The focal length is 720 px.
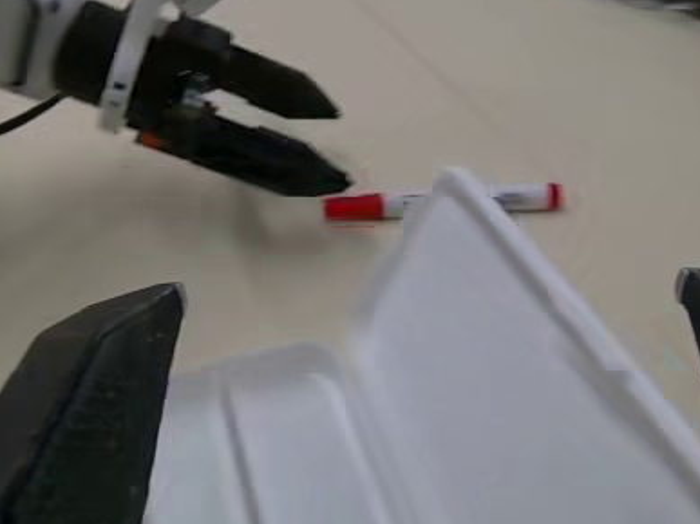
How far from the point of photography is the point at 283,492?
0.809ft

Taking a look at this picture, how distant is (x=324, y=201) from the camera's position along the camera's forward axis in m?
0.366

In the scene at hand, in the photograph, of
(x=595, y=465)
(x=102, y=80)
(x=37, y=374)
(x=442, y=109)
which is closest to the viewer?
(x=37, y=374)

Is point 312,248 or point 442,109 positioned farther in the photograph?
point 442,109

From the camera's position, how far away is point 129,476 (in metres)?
0.079

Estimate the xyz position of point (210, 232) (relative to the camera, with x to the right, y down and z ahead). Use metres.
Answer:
(-0.069, -0.015, 0.358)

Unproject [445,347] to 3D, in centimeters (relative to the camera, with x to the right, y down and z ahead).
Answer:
(3.2, 2.8, 23.7)

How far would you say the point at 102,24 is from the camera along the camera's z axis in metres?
0.312

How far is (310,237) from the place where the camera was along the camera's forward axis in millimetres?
354

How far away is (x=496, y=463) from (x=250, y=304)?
14.6 centimetres

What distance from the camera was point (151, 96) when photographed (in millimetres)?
316

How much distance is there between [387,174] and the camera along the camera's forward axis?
0.395 meters

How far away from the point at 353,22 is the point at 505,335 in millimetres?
428

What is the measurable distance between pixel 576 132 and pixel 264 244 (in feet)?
0.689

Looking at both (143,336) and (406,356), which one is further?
(406,356)

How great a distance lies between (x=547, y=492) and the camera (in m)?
0.192

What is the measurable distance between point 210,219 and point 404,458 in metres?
0.173

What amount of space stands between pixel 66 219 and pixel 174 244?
64mm

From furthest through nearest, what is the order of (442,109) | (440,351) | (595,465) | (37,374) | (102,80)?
(442,109)
(102,80)
(440,351)
(595,465)
(37,374)

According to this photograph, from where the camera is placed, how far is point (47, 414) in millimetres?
65

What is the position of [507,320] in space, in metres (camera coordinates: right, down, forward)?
(0.047, 0.017, 0.213)

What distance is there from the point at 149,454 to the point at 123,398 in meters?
0.012

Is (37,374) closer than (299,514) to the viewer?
Yes
